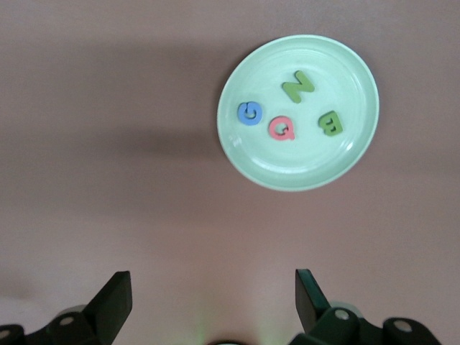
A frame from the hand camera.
To fit around the mint green plate located at 321,152, the fingers should spread twenty centimetres.
